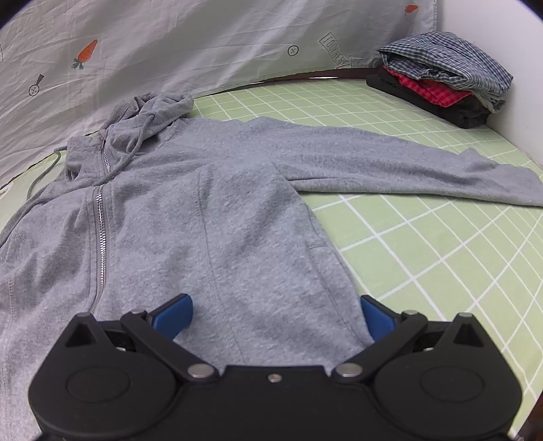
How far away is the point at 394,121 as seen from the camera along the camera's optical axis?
36.6 cm

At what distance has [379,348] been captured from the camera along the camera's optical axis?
0.208ft

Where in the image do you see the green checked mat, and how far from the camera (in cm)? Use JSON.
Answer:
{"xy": [441, 244], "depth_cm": 18.5}

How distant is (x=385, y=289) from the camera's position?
0.524 feet

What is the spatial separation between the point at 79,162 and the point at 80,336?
0.304 metres

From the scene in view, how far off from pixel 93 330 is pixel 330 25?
2.099 feet

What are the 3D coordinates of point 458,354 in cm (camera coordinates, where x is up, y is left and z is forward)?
(-3.4, -5.1, 5.1)

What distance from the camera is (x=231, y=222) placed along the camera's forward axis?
18.6 cm

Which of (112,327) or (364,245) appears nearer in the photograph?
(112,327)

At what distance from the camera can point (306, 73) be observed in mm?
528

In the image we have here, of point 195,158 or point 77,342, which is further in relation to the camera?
point 195,158

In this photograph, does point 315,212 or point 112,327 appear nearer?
point 112,327

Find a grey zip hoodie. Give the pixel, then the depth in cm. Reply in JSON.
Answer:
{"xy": [210, 210], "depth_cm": 19.5}

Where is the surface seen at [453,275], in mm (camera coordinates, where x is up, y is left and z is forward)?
(-33, -141, 163)

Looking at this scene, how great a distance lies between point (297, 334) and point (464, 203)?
0.768 ft

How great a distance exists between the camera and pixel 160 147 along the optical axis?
0.940ft

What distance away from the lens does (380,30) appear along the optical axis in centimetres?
46.1

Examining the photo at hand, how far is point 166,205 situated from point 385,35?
2.304 ft

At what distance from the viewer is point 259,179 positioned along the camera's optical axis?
0.195 m
